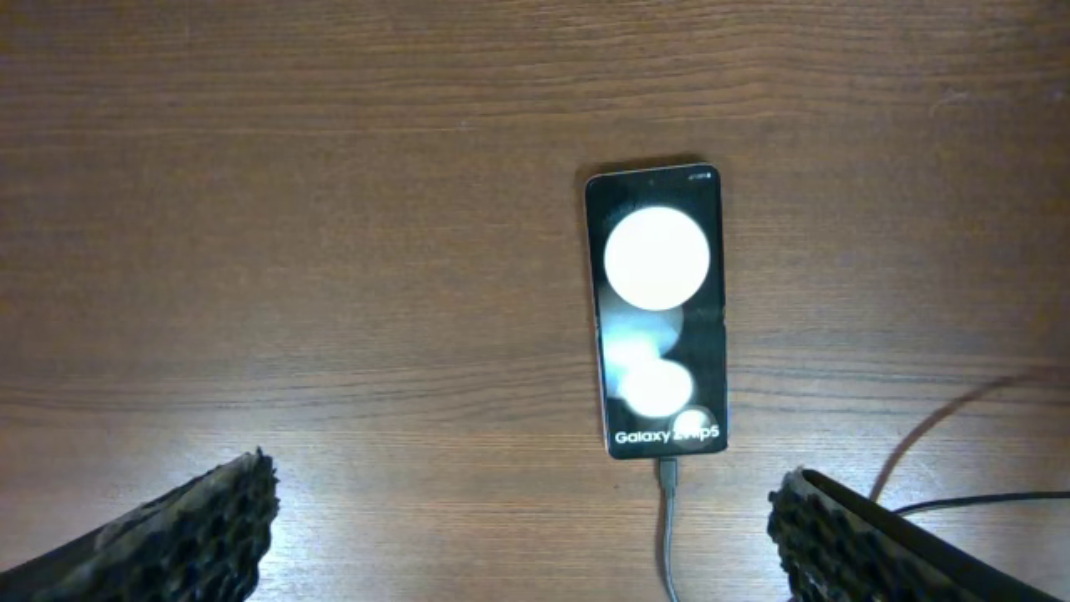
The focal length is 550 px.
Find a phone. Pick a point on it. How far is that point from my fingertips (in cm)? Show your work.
Where the fingertips would meet: pixel (531, 494), depth ≈ 9.5 cm
Phone: pixel (656, 244), depth ≈ 29.3 cm
Ahead = object depth − fingertip depth = 29.3 − 9.5 = 19.8 cm
Right of the fingertips ≈ 6.5 cm
Down from the fingertips ≈ -6.5 cm
Distance = √(ahead² + right² + down²) = √(19.8² + 6.5² + (-6.5)²) = 21.8 cm
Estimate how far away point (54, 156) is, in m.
0.314
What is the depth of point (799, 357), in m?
0.308
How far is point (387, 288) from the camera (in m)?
0.316
